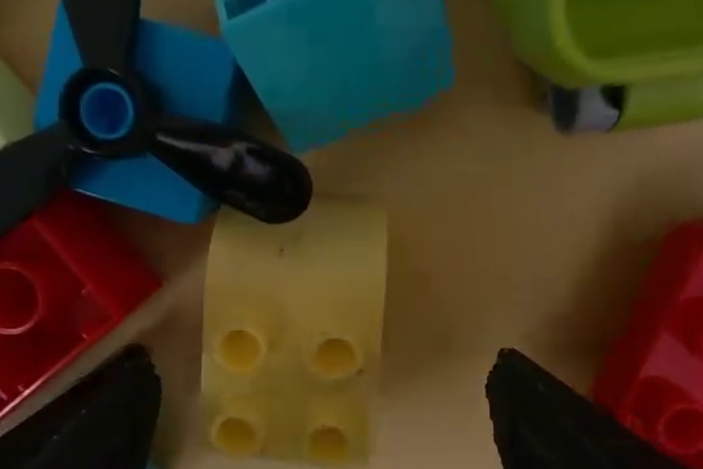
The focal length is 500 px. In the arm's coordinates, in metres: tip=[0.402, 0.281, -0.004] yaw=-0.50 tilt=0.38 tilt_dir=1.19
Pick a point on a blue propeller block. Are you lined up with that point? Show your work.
Blue propeller block: at (188, 67)
Going straight down, the gripper lands at: (320, 376)
Error right in the image ≈ -0.021 m
Error up in the image ≈ 0.057 m
Image right, in the arm's axes = (cos(yaw), sin(yaw)) = (cos(-0.50), sin(-0.50)) = (0.878, -0.479)
Image up, in the arm's axes = (-sin(yaw), cos(yaw)) = (0.479, 0.878)
Move = error right · image right + error up · image up = -0.021 · (0.878, -0.479) + 0.057 · (0.479, 0.878) = (0.009, 0.060) m
Target = tip + move = (0.402, 0.281) + (0.009, 0.060) = (0.411, 0.341) m
Length of the move = √(0.009² + 0.060²) = 0.061 m
Lined up (within 0.02 m)? 0.061 ≥ 0.02, so no
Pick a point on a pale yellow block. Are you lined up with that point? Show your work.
Pale yellow block: at (295, 291)
Going straight down, the gripper lands at: (320, 376)
Error right in the image ≈ -0.003 m
Error up in the image ≈ 0.019 m
Image right, in the arm's axes = (cos(yaw), sin(yaw)) = (cos(-0.50), sin(-0.50)) = (0.878, -0.479)
Image up, in the arm's axes = (-sin(yaw), cos(yaw)) = (0.479, 0.878)
Move = error right · image right + error up · image up = -0.003 · (0.878, -0.479) + 0.019 · (0.479, 0.878) = (0.006, 0.018) m
Target = tip + move = (0.402, 0.281) + (0.006, 0.018) = (0.408, 0.299) m
Length of the move = √(0.006² + 0.018²) = 0.019 m
Lined up (within 0.02 m)? 0.019 < 0.02, so yes
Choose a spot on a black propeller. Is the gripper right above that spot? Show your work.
Black propeller: at (112, 118)
Going straight down, the gripper lands at: (320, 376)
Error right in the image ≈ -0.032 m
Error up in the image ≈ 0.048 m
Image right, in the arm's axes = (cos(yaw), sin(yaw)) = (cos(-0.50), sin(-0.50)) = (0.878, -0.479)
Image up, in the arm's axes = (-sin(yaw), cos(yaw)) = (0.479, 0.878)
Move = error right · image right + error up · image up = -0.032 · (0.878, -0.479) + 0.048 · (0.479, 0.878) = (-0.005, 0.057) m
Target = tip + move = (0.402, 0.281) + (-0.005, 0.057) = (0.397, 0.338) m
Length of the move = √((-0.005)² + 0.057²) = 0.057 m
Lined up (within 0.02 m)? 0.057 ≥ 0.02, so no
